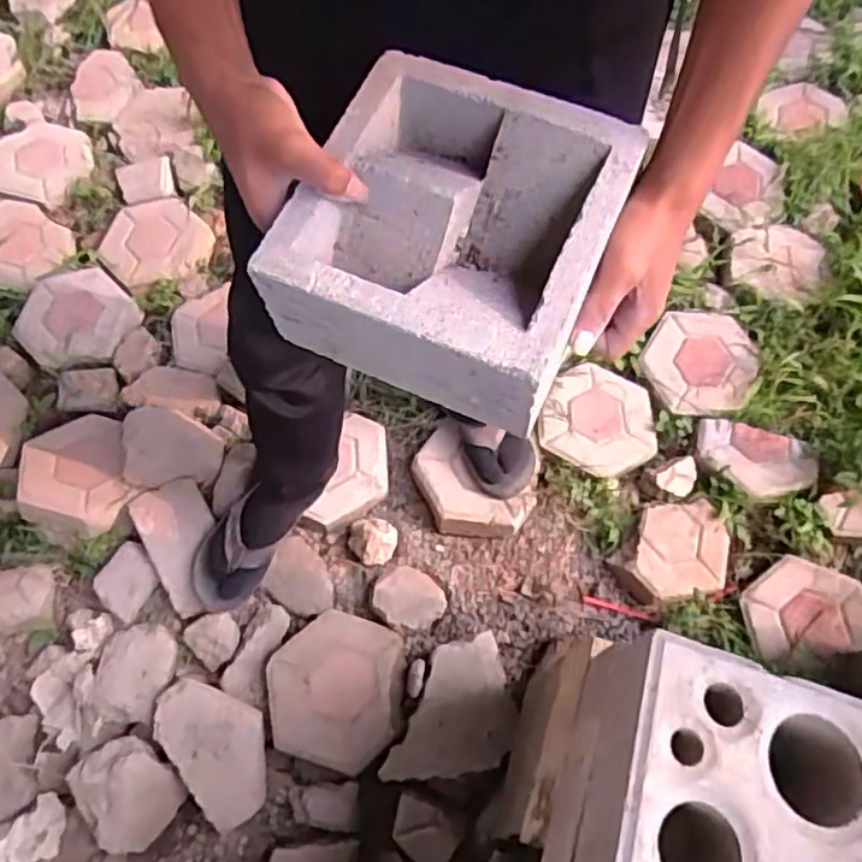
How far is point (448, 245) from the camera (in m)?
0.428
